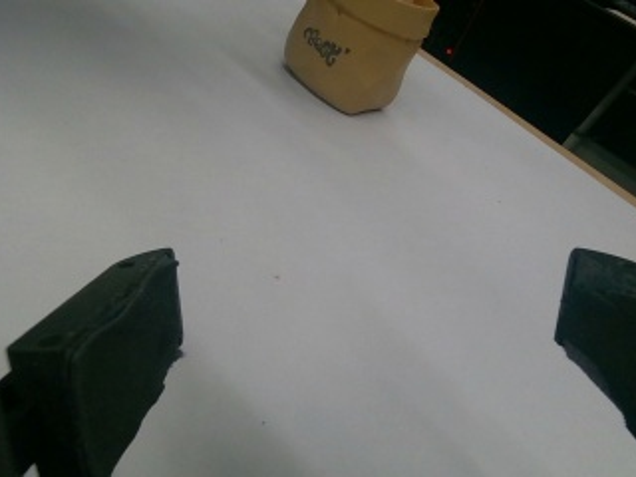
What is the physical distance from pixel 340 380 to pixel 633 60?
1639mm

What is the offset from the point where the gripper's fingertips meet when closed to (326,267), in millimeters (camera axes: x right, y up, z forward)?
(-9, -6, 71)

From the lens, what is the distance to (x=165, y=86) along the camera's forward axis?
239 mm

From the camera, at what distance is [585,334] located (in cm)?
8.1

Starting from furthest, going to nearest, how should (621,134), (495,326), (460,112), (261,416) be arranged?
1. (621,134)
2. (460,112)
3. (495,326)
4. (261,416)

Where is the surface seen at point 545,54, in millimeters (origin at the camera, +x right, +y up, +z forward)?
(818, 661, 1512)

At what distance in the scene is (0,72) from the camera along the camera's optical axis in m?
0.20

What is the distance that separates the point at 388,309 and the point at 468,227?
95 millimetres

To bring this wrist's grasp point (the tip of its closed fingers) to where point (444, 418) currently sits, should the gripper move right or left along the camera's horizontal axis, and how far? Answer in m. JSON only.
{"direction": "right", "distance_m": 0.032}

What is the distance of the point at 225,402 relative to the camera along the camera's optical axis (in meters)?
0.13

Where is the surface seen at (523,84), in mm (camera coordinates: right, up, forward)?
(774, 579, 1588)

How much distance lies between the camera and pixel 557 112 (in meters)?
1.52

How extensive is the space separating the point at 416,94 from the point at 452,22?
1700 millimetres

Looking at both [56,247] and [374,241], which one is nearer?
[56,247]

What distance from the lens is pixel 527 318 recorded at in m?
0.20

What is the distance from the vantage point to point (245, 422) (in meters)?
0.13

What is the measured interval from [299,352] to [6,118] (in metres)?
0.15

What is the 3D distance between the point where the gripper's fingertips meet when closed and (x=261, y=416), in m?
0.06

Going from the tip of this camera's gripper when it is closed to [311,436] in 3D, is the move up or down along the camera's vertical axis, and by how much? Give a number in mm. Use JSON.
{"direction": "down", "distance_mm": 53}

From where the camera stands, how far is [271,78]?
292 millimetres

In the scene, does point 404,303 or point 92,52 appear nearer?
point 404,303

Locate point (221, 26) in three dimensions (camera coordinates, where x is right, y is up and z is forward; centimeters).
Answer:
(-7.2, 15.8, 32.4)

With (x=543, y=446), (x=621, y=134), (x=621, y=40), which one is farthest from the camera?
(x=621, y=134)

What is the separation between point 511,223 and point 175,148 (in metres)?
0.20

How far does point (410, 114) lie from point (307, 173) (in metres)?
0.15

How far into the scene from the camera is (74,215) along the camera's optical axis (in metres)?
0.16
